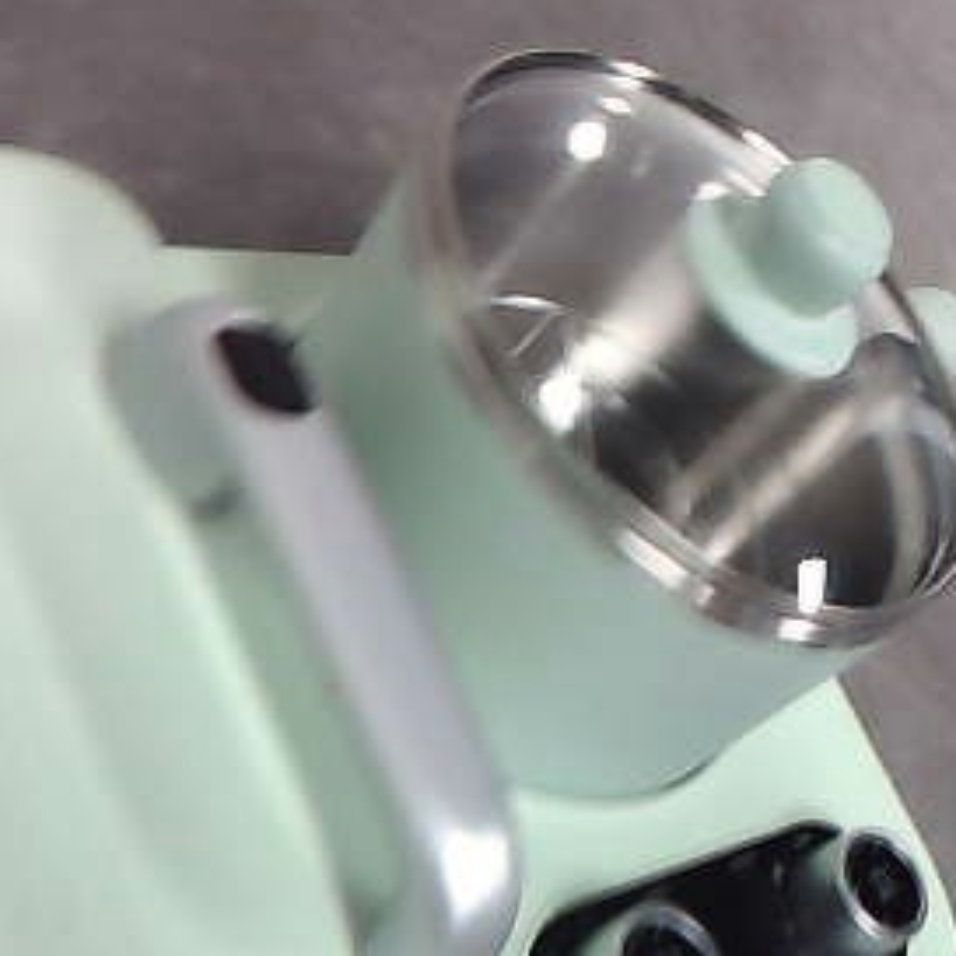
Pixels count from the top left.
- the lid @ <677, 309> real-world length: 6 inches
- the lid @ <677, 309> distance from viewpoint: 14 inches
